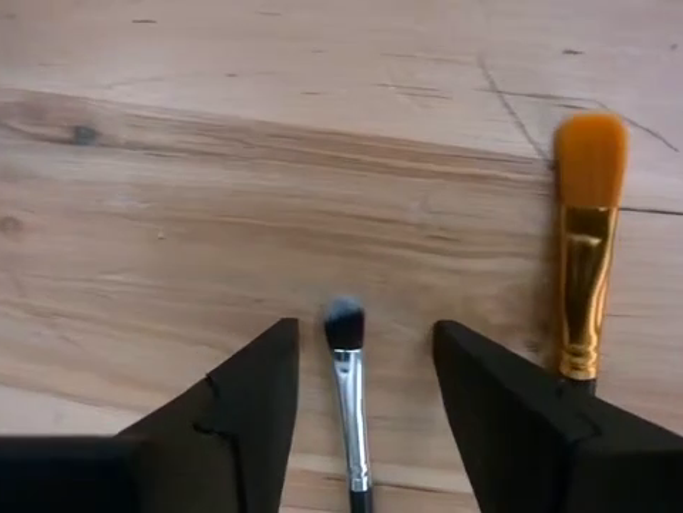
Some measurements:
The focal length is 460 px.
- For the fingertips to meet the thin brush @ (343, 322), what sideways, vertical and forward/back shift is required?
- left by 6 millimetres; up by 5 millimetres; back by 1 millimetre
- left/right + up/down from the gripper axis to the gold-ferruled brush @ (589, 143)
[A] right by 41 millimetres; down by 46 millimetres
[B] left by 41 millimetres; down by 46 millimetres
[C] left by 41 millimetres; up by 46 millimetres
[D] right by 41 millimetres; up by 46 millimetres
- [D]
